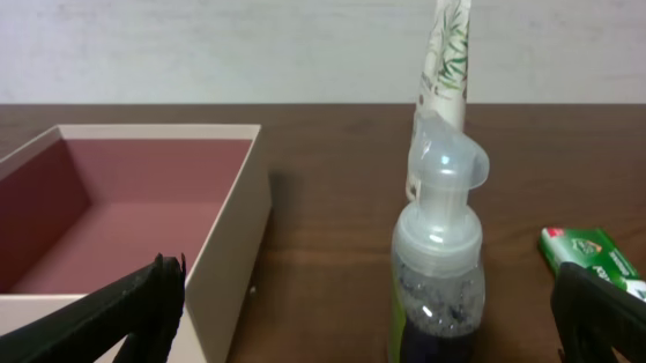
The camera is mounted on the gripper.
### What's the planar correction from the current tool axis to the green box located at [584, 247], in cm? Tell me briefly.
You'd move 17.4 cm right and 12.3 cm down.

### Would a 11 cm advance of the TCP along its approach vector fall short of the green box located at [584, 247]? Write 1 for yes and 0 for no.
1

